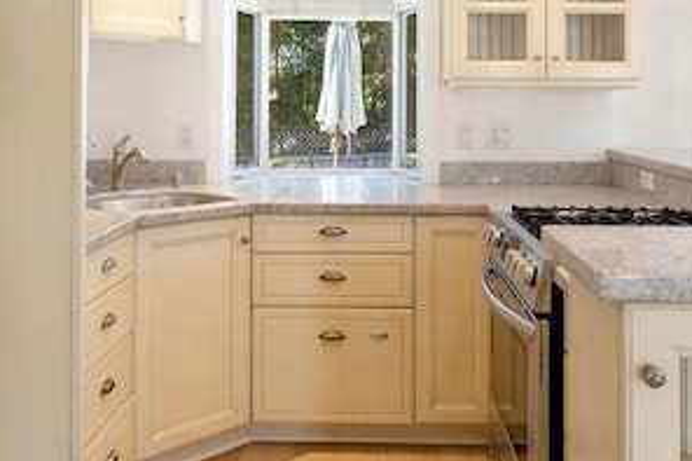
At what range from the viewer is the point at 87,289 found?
222 centimetres

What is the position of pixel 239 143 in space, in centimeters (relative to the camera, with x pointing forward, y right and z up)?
(405, -52, 44)

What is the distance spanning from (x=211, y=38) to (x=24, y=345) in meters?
1.71

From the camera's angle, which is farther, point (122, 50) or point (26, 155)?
point (122, 50)

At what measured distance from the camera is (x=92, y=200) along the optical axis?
9.90ft

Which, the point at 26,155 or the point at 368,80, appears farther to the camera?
the point at 368,80

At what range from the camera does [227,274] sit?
2832 mm

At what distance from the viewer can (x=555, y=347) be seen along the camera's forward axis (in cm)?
173

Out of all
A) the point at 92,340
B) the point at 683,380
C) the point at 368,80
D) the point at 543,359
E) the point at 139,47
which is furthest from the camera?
the point at 368,80

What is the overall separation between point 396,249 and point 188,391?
822mm

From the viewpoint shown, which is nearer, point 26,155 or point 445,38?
point 26,155

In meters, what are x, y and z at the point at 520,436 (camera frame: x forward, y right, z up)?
(2.01, 0.44, -0.51)

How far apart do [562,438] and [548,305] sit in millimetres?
291

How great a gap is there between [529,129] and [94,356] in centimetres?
193

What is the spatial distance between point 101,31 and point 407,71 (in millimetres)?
1553

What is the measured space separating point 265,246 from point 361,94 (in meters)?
1.43

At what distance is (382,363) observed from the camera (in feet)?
9.40

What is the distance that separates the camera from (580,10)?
2.95 meters

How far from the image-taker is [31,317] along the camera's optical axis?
6.76 ft

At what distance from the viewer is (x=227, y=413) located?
2877 mm

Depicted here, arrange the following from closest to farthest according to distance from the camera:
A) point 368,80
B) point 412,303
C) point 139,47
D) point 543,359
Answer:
point 543,359 → point 412,303 → point 139,47 → point 368,80

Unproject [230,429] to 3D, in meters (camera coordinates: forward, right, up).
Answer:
(2.90, -0.38, -0.67)

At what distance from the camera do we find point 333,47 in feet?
13.2
